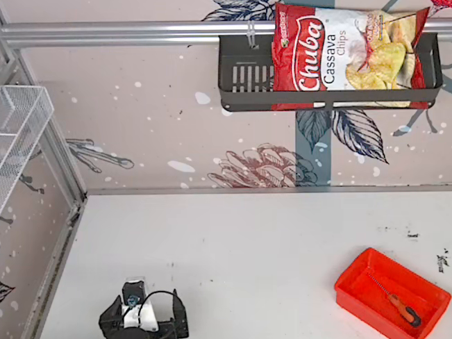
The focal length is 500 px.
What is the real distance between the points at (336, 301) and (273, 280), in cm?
14.0
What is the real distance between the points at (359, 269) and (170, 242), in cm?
42.5
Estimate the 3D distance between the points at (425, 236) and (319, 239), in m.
0.24
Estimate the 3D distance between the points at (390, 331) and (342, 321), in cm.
11.3
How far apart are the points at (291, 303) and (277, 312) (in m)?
0.04
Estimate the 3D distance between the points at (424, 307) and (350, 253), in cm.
19.3
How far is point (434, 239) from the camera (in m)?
1.14
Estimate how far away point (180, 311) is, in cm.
84.3
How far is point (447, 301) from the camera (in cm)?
96.7
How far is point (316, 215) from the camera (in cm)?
120.9
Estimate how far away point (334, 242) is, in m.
1.13
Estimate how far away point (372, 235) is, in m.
1.14
